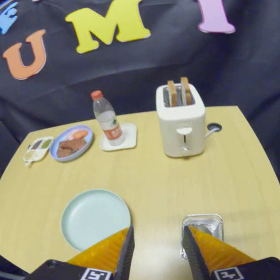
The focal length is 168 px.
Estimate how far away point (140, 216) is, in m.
0.395
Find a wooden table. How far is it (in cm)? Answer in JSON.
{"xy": [154, 174], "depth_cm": 48.0}
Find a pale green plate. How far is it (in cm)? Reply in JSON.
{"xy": [94, 217], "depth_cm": 39.8}
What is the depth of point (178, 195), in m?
0.423
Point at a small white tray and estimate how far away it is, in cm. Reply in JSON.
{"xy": [38, 150], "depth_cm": 61.1}
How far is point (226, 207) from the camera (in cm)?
37.4
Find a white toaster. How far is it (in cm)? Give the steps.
Pixel: (181, 122)
Edge pixels: (159, 121), (205, 114)
Size in the image = √((205 - 159)² + (121 - 114)²) = 47 px
Real size ≈ 11.5 cm
Depth = focal length × real size / size in the image = 168 × 11.5 / 47 = 41.1 cm
